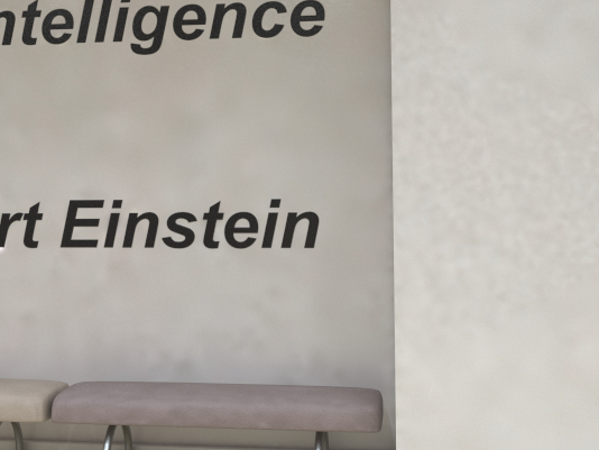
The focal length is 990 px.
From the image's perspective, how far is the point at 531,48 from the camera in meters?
4.90

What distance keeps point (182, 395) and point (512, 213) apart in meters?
2.05

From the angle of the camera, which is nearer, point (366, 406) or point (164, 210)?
point (366, 406)

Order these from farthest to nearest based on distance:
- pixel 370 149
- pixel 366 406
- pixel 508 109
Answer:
pixel 370 149
pixel 366 406
pixel 508 109

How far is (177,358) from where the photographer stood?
6051mm

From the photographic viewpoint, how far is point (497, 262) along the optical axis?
497 centimetres

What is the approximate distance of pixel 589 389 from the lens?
496cm

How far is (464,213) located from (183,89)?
1969mm

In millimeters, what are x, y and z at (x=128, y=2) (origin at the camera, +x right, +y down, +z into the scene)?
(-1048, -1360, 5981)

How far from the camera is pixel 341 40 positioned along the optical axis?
5851mm

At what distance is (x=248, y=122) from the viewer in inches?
234

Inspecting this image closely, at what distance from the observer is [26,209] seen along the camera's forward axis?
241 inches

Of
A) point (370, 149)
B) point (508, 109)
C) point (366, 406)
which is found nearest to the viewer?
point (508, 109)

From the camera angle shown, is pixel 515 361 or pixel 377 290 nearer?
pixel 515 361

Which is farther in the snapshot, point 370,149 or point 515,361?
point 370,149

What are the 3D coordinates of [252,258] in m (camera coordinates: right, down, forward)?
(-0.28, 0.20, 5.97)

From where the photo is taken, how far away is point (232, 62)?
5.93m

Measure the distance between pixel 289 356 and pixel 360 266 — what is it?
2.23 feet

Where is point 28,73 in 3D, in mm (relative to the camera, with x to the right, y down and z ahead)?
(-1685, -940, 6072)

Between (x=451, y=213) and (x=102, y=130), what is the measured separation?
228 centimetres

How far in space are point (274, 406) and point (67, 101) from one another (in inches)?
88.6

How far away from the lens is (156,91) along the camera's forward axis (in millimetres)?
5988

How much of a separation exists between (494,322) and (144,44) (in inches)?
105
